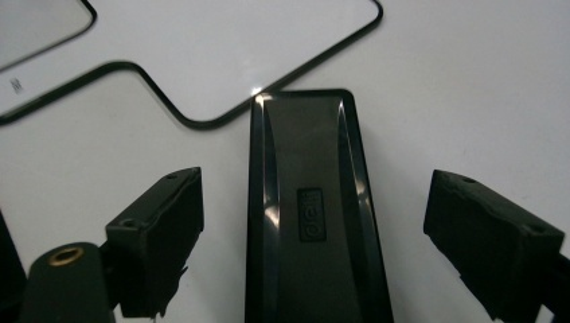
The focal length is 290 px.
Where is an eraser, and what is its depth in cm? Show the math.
Pixel: (312, 216)
Edges: (249, 206), (373, 206)
Size in pixels = 373 − 249 = 124 px
True size ≈ 4.7 cm
Distance from the camera = focal length × true size ÷ size in pixels = 290 × 4.7 ÷ 124 = 11.0 cm
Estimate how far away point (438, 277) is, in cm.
12.3
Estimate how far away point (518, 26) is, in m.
0.20
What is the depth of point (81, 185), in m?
0.15
